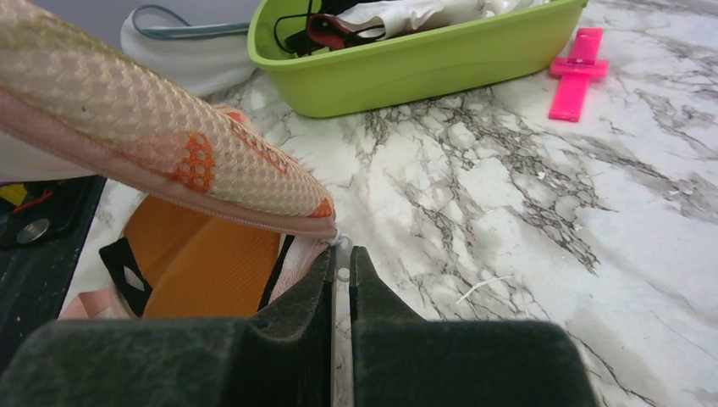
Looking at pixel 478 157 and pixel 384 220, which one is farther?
pixel 478 157

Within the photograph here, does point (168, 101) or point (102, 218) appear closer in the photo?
point (168, 101)

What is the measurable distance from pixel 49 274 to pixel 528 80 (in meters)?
0.493

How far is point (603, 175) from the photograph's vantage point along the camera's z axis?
11.03 inches

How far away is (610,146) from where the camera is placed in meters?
0.300

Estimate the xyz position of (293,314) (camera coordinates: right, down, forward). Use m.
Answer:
(-0.015, 0.023, 0.079)

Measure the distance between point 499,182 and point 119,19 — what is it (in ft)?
2.038

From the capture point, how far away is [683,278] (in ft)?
0.709

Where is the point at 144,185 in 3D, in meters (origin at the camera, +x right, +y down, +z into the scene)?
(-0.060, -0.006, 0.101)

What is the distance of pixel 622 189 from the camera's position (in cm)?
26.8

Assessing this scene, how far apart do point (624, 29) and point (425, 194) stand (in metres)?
0.341

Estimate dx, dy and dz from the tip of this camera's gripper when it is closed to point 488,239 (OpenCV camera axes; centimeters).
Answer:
(9.7, 0.5, 11.1)

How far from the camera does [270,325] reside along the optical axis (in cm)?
7.2

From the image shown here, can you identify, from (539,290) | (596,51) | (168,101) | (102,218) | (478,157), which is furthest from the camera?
(596,51)

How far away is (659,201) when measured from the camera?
0.255 metres

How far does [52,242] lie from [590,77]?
54.8 cm

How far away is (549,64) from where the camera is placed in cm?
38.2

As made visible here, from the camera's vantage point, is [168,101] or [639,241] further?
[639,241]

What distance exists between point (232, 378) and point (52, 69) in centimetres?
8.7

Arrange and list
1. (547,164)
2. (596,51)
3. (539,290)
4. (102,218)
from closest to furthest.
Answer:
(539,290)
(547,164)
(102,218)
(596,51)

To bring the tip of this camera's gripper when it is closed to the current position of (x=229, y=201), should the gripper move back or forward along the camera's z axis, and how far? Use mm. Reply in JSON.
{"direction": "back", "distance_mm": 35}

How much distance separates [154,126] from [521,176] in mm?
271

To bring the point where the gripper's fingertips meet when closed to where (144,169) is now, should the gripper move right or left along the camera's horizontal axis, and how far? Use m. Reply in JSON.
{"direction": "left", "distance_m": 0.051}

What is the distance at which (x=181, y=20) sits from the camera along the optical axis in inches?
20.95

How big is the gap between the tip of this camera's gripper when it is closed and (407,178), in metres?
0.180

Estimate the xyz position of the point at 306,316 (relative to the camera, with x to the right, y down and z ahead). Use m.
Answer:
(-0.012, 0.023, 0.077)

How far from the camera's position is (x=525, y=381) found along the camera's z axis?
0.099ft
